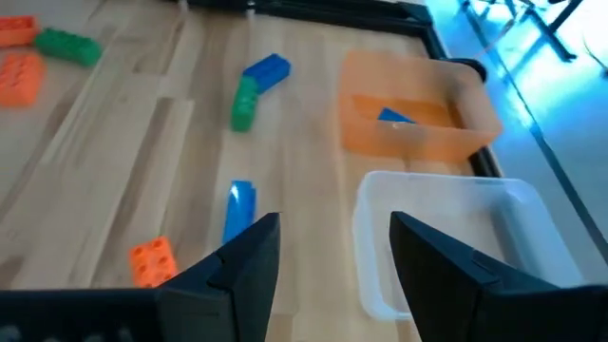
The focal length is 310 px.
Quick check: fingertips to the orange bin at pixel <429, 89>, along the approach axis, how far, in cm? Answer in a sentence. The remaining forward travel before the fingers are even with the orange bin at pixel <429, 89> is 36.8cm.
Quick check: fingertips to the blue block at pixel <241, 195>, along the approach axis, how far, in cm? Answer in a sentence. The remaining forward travel before the fingers are even with the blue block at pixel <241, 195> is 16.8cm.
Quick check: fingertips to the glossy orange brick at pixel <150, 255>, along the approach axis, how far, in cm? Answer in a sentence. The remaining forward travel before the fingers are even with the glossy orange brick at pixel <150, 255> is 11.9cm.
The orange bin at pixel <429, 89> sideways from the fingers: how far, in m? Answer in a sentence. Relative to the jaws, the side-to-side position of the orange bin at pixel <429, 89> is 0.164m right.
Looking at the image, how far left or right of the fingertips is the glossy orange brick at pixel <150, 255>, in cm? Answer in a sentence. The left-right offset of the glossy orange brick at pixel <150, 255> with respect to the end effector is 14.4cm left.
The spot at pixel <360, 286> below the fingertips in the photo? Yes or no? Yes.
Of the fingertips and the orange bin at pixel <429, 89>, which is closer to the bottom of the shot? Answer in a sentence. The fingertips are closer to the bottom edge than the orange bin at pixel <429, 89>.
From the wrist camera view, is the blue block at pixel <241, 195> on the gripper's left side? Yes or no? yes
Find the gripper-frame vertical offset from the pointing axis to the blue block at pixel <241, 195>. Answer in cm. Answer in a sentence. The up/down offset of the blue block at pixel <241, 195> from the tool axis, in the tool frame, is 6.7cm down.
